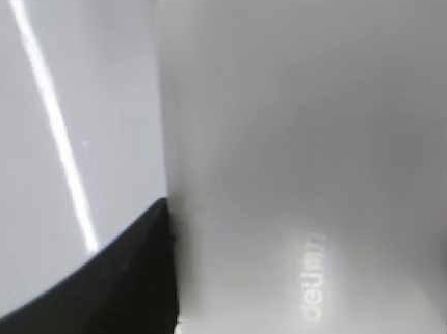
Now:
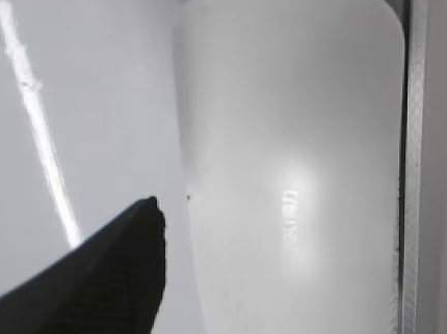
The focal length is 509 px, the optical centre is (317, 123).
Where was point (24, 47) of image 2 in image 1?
out of view
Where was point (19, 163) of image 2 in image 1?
out of view
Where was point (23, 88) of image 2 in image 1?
out of view
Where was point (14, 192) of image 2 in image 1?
out of view
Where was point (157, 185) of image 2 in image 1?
out of view
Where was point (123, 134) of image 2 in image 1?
out of view
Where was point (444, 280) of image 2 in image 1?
out of view
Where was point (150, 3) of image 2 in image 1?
out of view
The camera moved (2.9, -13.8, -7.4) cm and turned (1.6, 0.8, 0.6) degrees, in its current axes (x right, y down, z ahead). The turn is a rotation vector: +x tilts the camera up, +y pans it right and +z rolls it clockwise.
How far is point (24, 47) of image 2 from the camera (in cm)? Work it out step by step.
Same point in image 1: out of view, so can't triangulate
Estimated depth: about 17.5 cm
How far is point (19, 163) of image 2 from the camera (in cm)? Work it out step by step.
Same point in image 1: out of view, so can't triangulate
Estimated depth: about 19.3 cm
